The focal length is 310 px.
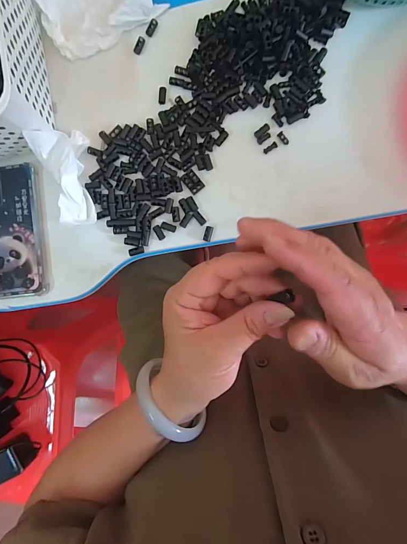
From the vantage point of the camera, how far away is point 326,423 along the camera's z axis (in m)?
0.241

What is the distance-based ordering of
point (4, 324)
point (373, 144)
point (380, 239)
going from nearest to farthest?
point (373, 144) → point (4, 324) → point (380, 239)

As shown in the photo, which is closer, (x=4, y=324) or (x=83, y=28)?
(x=83, y=28)

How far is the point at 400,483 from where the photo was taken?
7.94 inches

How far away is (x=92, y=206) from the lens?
0.365 meters

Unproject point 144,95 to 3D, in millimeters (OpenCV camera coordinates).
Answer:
(-74, -221, 370)

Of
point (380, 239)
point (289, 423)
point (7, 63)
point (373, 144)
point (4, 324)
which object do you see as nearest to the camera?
point (289, 423)

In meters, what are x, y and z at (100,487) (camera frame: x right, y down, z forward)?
(-0.089, 0.183, 0.266)

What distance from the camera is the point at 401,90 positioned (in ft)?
1.132

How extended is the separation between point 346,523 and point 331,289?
145 millimetres

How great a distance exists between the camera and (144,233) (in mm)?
370

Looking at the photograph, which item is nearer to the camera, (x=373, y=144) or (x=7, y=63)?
(x=7, y=63)

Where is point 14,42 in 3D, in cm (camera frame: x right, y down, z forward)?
(-19.3, -23.6, 29.8)

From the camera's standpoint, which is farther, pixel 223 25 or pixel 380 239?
pixel 380 239

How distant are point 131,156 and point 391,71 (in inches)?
12.50

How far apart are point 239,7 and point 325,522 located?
1.660 ft

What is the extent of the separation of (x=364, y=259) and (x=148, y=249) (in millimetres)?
339

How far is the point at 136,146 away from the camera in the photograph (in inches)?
14.56

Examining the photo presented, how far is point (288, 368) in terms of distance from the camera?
30.0 cm

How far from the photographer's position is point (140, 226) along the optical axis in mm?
370

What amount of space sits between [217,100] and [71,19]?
217 mm

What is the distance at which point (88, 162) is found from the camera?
0.371m

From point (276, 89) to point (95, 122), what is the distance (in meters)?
0.225
